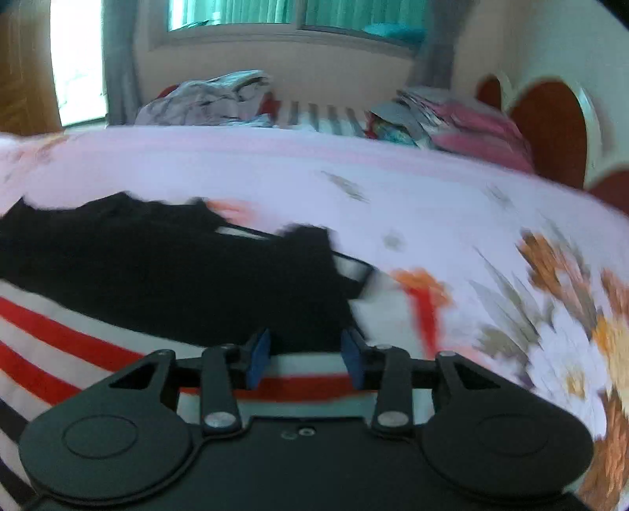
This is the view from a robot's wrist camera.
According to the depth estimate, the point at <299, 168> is 0.321 m from the camera.
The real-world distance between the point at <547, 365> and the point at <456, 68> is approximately 1.856 m.
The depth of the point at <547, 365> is 0.170 m.
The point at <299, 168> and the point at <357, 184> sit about 0.069 m from each other.
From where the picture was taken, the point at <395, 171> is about 0.342 m away.
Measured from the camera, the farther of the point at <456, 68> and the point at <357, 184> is the point at <456, 68>.
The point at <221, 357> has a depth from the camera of 0.089 m.
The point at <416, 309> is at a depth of 0.179 m.
